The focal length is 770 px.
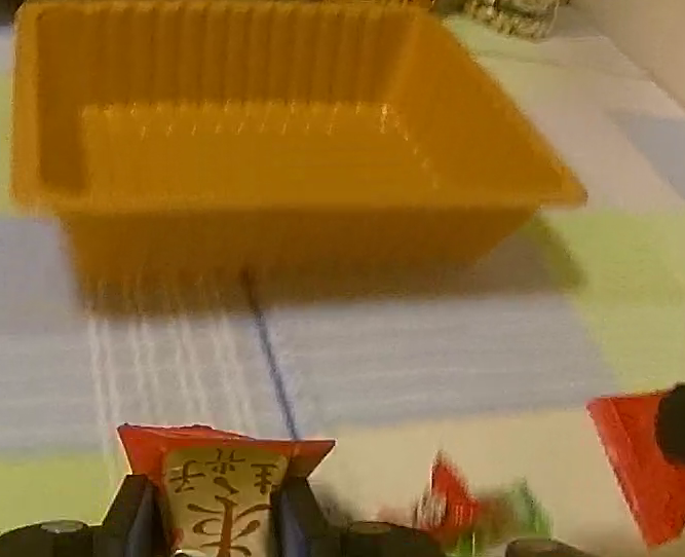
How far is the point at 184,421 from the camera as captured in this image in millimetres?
298

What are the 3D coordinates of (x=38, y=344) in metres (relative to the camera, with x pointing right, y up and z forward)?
(-0.127, -0.028, 0.305)

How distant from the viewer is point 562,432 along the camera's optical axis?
0.340 meters

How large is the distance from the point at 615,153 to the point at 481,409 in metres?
0.304

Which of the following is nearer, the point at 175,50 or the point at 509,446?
the point at 509,446

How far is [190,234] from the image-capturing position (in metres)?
0.326

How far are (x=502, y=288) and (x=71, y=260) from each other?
0.221 m

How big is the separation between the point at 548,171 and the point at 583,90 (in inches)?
11.32

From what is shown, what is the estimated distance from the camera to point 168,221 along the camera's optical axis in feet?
1.030

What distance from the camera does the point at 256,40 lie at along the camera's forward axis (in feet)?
1.524

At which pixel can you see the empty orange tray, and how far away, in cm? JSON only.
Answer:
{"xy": [269, 233], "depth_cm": 34.0}

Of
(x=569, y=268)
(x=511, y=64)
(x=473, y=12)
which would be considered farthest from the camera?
(x=473, y=12)

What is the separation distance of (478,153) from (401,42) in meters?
0.110

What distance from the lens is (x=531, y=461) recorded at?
32.2 centimetres

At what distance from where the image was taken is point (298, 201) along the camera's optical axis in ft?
1.032

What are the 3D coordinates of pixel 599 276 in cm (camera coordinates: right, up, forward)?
(15.1, 0.2, 43.5)

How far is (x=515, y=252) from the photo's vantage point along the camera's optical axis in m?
0.433

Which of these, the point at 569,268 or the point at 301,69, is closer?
the point at 569,268
